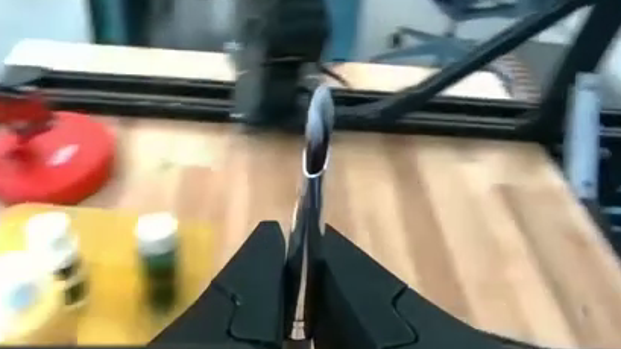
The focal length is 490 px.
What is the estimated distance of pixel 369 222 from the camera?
55.4 centimetres

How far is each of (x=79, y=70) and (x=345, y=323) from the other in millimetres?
725

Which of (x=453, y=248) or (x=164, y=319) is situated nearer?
(x=164, y=319)

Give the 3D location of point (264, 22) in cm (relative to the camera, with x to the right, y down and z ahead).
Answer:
(-5.4, -17.6, 56.5)

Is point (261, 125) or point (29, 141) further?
point (261, 125)

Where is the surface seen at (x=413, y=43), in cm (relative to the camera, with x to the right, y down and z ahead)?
(49.2, -63.8, 245.6)

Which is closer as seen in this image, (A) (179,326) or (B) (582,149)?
(A) (179,326)

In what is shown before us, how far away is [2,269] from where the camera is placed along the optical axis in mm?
252

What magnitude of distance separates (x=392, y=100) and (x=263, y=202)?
0.768ft

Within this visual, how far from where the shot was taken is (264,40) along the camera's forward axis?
0.572 metres

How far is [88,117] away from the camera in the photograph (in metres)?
0.617

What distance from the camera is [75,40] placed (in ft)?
7.624

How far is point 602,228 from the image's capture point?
0.603m

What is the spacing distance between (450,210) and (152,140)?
367mm

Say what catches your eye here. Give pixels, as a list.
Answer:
- paintbrush (310, 149)

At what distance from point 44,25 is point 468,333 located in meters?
2.836

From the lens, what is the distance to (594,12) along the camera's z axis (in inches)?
23.32

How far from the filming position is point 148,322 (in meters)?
0.421
